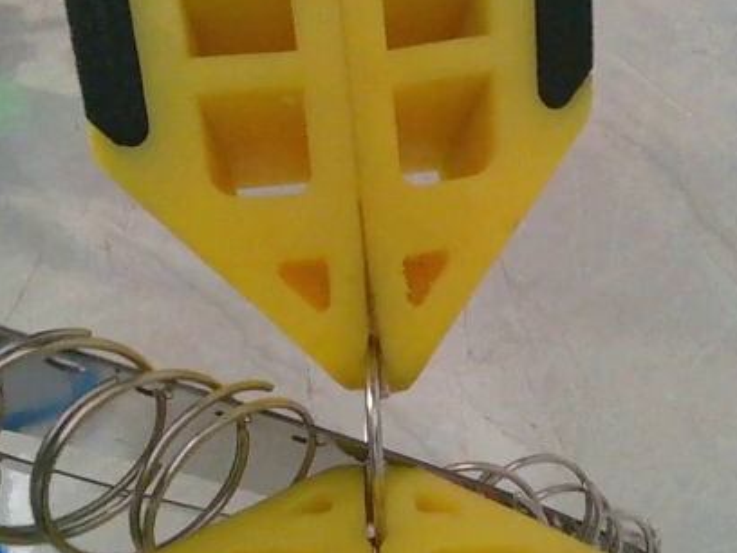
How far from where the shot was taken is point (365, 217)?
0.237 ft

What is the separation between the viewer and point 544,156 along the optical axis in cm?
7.2

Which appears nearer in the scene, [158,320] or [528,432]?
[528,432]

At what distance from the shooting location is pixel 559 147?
0.07 meters

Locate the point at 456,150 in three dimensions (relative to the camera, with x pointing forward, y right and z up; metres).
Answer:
(0.084, 0.010, 0.015)

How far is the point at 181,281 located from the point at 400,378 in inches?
9.87

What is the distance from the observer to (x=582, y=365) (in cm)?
29.6

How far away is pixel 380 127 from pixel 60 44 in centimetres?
40.0

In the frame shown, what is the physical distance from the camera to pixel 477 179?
0.234 ft

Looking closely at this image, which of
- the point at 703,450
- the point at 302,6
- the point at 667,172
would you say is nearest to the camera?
the point at 302,6

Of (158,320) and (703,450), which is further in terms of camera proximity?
(158,320)

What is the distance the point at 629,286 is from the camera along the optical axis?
12.58 inches

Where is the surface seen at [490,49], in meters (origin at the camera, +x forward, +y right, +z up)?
(0.068, 0.012, 0.022)

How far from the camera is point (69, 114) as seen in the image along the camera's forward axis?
1.220ft

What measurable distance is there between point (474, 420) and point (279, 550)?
21.6 cm

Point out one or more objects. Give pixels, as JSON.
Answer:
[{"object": "flat metal strip", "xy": [277, 449]}, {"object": "thin silvery keyring", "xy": [374, 429]}]

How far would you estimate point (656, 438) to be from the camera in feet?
0.92
